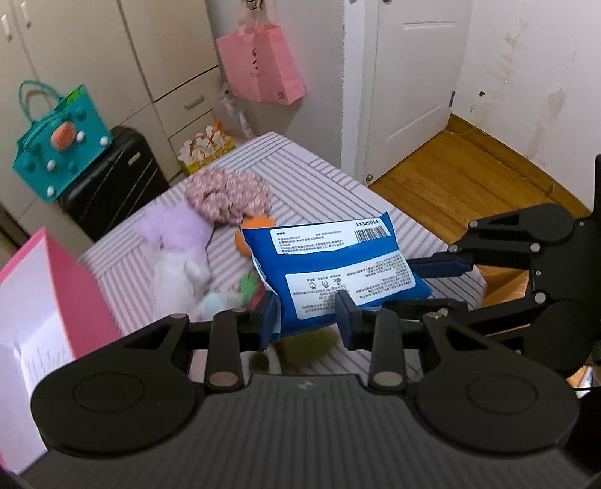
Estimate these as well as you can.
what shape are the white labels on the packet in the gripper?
roughly rectangular
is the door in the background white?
yes, it's white
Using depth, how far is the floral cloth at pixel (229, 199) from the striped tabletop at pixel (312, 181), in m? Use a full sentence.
The distance from the floral cloth at pixel (229, 199) to the striped tabletop at pixel (312, 181) is 0.124 m.
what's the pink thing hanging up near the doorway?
a bag with handles
